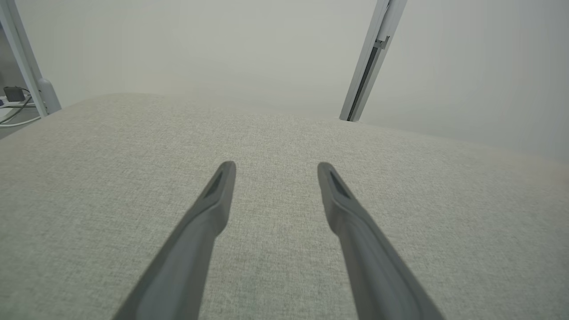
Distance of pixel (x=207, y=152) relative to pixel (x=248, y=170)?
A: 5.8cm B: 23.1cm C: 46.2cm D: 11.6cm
A
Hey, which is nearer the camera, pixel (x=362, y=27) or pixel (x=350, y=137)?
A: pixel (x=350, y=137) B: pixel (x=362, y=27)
A
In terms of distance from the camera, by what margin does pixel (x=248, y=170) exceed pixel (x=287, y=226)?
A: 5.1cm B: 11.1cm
A
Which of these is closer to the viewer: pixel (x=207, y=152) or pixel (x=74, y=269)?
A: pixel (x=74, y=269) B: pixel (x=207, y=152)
A
